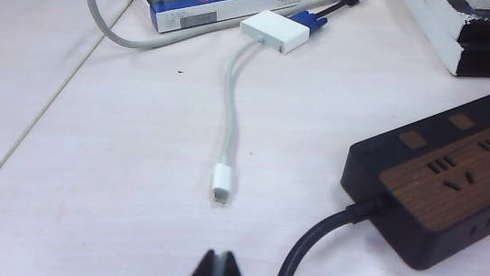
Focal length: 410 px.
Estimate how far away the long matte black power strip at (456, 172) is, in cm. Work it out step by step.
Actual size ≈ 7.8 cm
Edge pixels: (436, 115), (480, 237)
Size in pixels = √((480 - 436)² + (237 - 115)²) = 130 px
Distance from the camera = focal length × actual size / size in pixels = 410 × 7.8 / 130 = 24.6 cm
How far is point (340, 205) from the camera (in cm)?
25.8
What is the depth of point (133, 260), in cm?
22.4
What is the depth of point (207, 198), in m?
0.260
